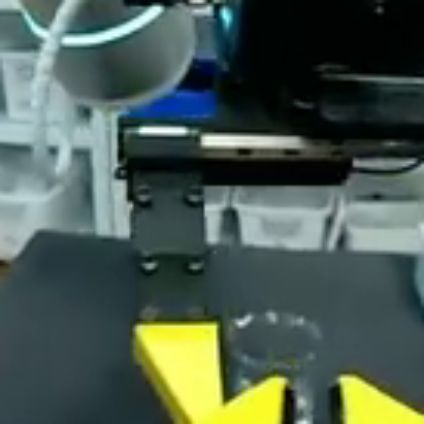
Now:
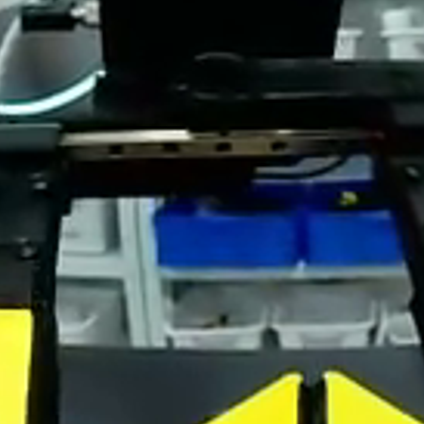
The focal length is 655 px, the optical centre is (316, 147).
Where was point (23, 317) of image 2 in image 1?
[216, 333]
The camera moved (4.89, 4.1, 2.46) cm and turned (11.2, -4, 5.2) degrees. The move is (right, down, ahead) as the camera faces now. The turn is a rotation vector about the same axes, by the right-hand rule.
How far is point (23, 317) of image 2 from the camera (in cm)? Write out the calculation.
Match in image 1: (216, 333)
Lens distortion: too large to triangulate
Estimated depth ≈ 11.6 cm
